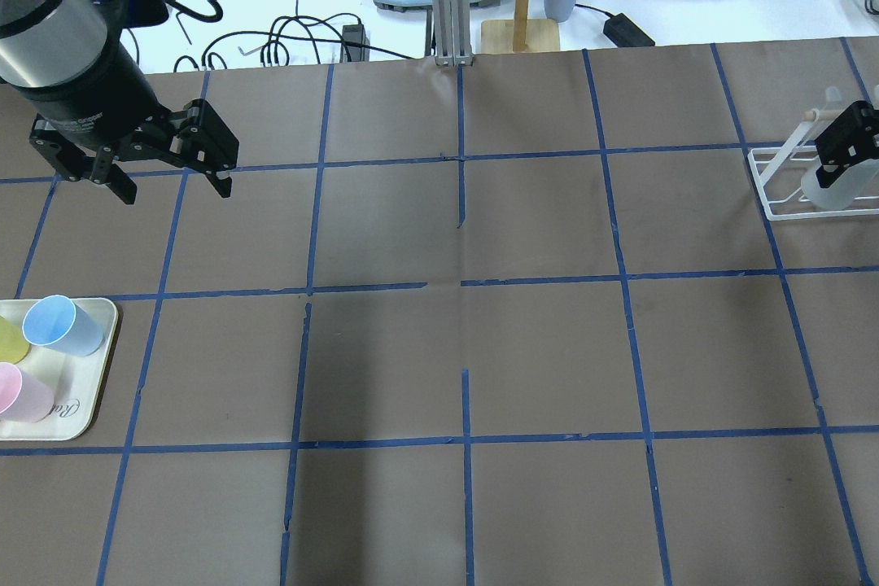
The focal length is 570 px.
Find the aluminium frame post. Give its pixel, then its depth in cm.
(452, 18), 97.2 cm
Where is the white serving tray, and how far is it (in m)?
(76, 384), 0.846 m
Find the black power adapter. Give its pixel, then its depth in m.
(620, 29), 1.164 m
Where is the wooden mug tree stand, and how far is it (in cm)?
(520, 33), 114.1 cm
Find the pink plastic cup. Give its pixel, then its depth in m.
(2, 391), 0.809 m
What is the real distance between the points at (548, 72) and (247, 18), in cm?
70.5
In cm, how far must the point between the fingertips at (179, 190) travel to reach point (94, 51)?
18.2
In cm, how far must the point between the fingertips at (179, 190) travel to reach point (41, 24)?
21.4
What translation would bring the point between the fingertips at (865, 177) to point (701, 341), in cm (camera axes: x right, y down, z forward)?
-6.4, 19.0, 23.8
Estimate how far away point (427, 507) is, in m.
0.749
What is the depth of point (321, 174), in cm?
98.7
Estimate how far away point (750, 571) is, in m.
0.702
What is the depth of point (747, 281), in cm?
86.1
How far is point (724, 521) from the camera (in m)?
0.725
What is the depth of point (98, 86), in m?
0.381
